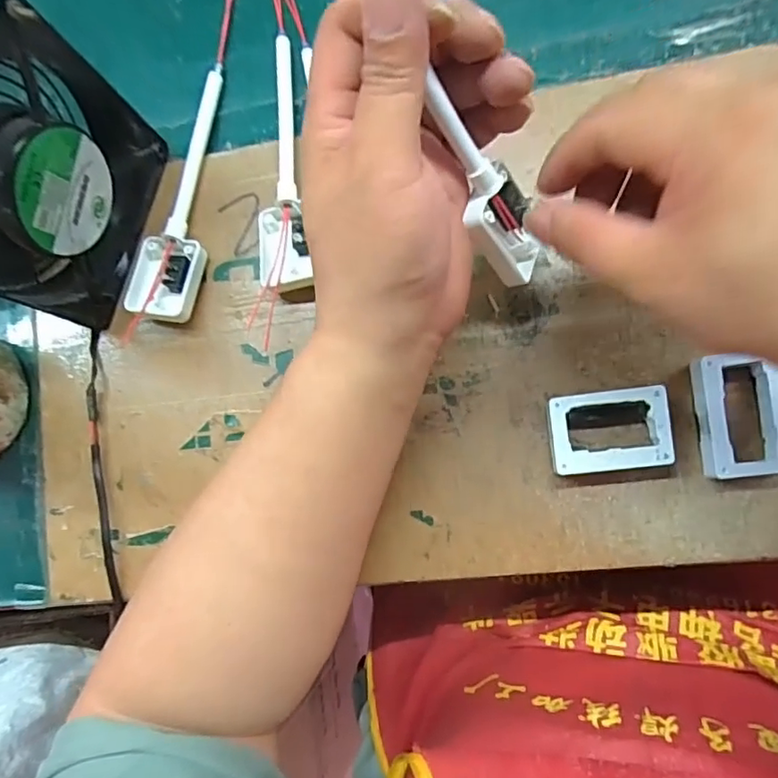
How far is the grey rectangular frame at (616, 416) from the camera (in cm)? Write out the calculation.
Endpoints: (549, 437), (671, 424)
Actual span ~ 6.3 cm
Apparent span = sqrt((671 - 549)**2 + (437 - 424)**2) = 123 px
Focal length ~ 560 px
Distance from the camera = focal length * actual span / apparent span = 560 * 6.3 / 123 = 28.7 cm
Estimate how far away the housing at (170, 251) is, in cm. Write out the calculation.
Endpoints: (221, 65), (138, 314)
Actual span ~ 15.4 cm
Apparent span = sqrt((221 - 138)**2 + (314 - 65)**2) = 262 px
Distance from the camera = focal length * actual span / apparent span = 560 * 15.4 / 262 = 32.9 cm
